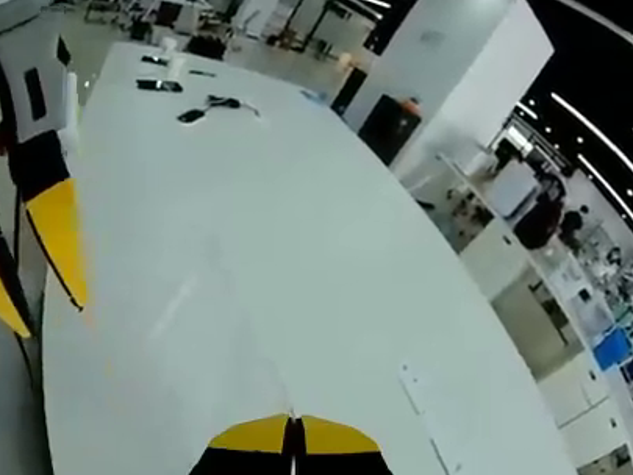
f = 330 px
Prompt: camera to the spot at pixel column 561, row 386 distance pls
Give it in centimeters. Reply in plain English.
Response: In camera coordinates, the spot at pixel column 561, row 386 has a depth of 162 centimeters.

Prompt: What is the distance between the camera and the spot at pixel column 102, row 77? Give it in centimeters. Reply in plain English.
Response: The spot at pixel column 102, row 77 has a depth from the camera of 84 centimeters.

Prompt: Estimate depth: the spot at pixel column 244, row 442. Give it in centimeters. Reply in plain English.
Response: The spot at pixel column 244, row 442 appears at a camera distance of 8 centimeters.

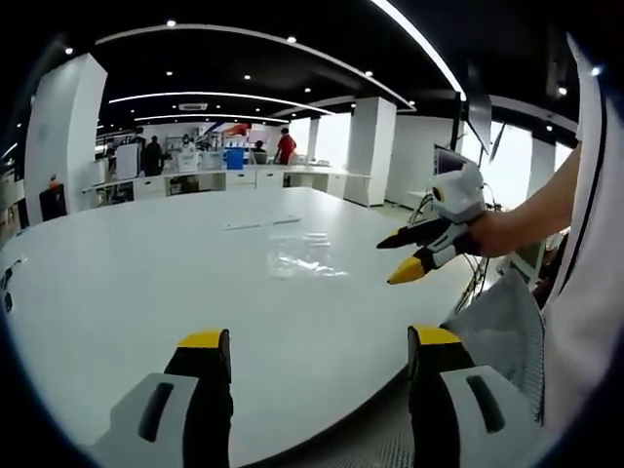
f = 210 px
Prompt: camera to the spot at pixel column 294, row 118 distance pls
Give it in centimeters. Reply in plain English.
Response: In camera coordinates, the spot at pixel column 294, row 118 has a depth of 580 centimeters.

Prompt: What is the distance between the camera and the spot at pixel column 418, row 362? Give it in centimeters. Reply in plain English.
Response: The spot at pixel column 418, row 362 has a depth from the camera of 7 centimeters.

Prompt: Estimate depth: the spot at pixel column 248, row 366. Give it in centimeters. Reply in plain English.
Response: The spot at pixel column 248, row 366 appears at a camera distance of 21 centimeters.

